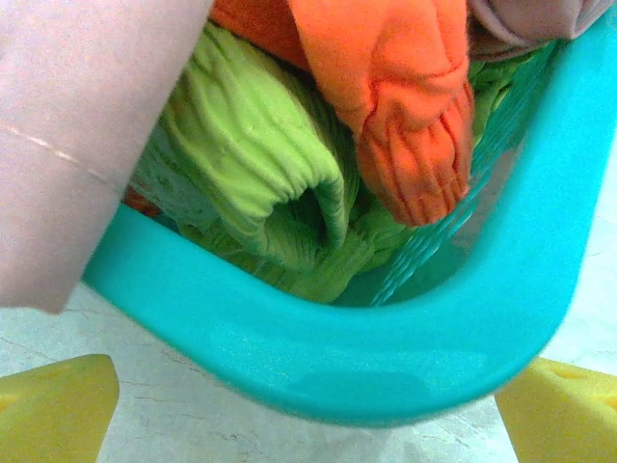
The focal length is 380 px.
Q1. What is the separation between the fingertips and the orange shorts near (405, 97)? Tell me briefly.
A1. Estimated at 6.7 centimetres.

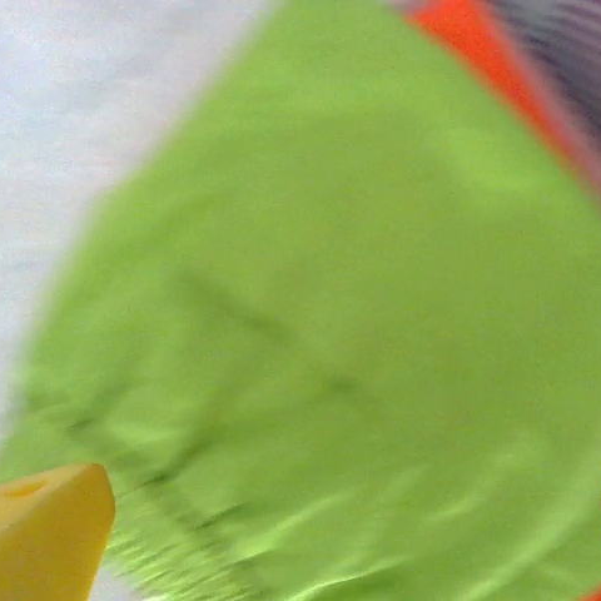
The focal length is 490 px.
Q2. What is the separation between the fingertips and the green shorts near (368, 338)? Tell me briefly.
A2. Estimated at 12.9 centimetres.

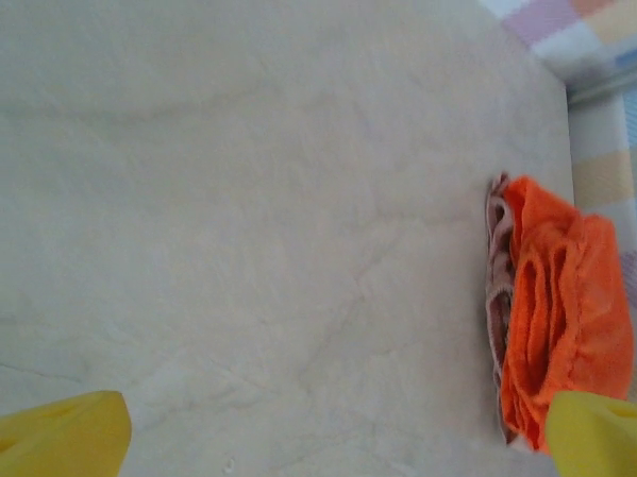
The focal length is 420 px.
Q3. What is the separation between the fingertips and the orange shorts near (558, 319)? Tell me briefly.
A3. Estimated at 38.4 centimetres.

